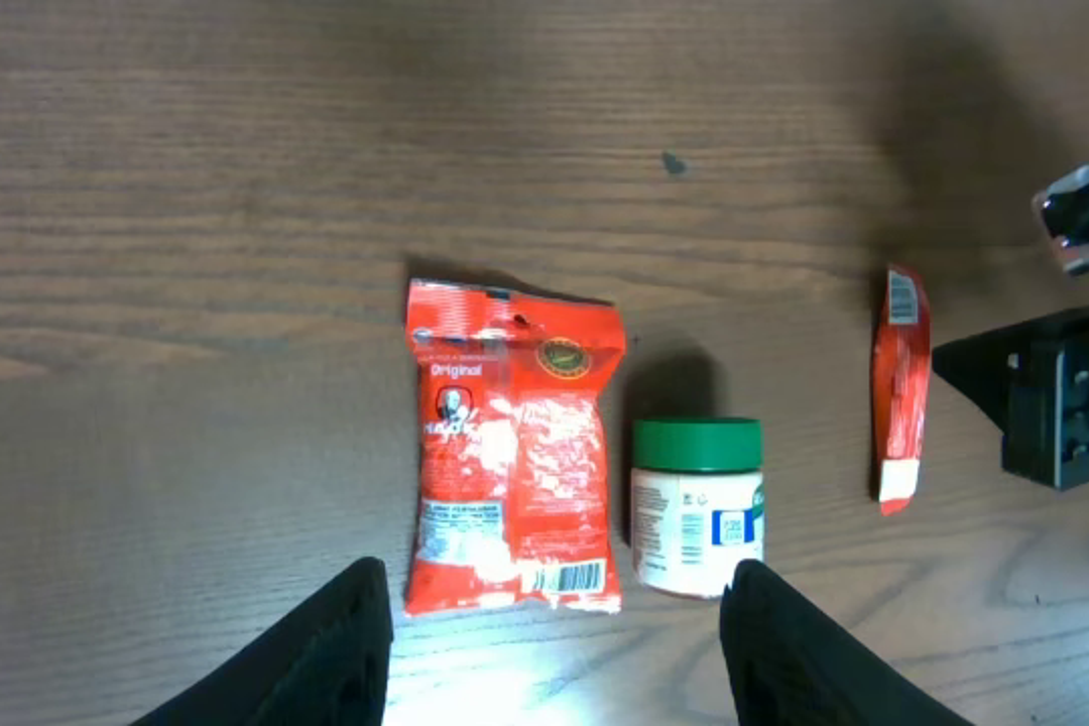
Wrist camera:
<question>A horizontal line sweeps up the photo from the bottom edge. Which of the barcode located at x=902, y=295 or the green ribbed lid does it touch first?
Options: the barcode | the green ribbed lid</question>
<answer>the green ribbed lid</answer>
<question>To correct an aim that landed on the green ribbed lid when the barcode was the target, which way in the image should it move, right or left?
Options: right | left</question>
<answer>right</answer>
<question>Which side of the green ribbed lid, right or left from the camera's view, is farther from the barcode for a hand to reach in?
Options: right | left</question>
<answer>left</answer>
